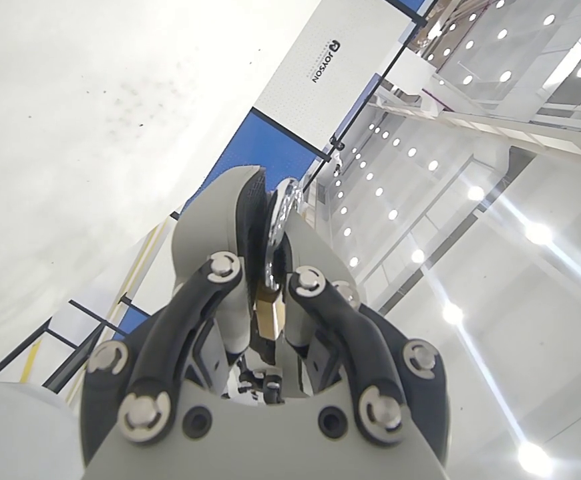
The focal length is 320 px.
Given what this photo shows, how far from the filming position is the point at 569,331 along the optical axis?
6.53 meters

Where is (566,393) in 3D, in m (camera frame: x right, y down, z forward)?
(5.226, 2.911, 6.243)

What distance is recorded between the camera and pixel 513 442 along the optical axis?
6.89m

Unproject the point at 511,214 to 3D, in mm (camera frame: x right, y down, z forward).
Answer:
(5714, -644, 8357)

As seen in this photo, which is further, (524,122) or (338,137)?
(524,122)

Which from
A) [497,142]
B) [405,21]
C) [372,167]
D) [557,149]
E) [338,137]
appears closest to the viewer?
[405,21]

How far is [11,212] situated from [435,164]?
11.33 metres

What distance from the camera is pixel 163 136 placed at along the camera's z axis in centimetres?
25.0

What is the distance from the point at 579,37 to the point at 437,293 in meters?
7.46

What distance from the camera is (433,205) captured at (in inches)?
386.77

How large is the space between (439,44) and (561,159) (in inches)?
244.32

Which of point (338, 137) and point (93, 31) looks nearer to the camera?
point (93, 31)

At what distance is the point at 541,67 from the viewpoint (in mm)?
7986

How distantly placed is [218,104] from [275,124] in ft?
10.06

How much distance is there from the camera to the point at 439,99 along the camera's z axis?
1000.9 centimetres

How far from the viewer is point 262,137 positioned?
10.858 ft

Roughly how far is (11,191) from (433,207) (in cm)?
1071.9

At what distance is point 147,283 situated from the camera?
5215 millimetres

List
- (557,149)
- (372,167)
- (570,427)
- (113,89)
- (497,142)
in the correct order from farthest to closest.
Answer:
(372,167)
(497,142)
(557,149)
(570,427)
(113,89)

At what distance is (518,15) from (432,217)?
6.76m

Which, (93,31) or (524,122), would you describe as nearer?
(93,31)

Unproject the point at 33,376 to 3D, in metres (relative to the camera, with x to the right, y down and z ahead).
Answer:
(-2.533, 1.356, 3.057)

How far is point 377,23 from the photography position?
263.8cm
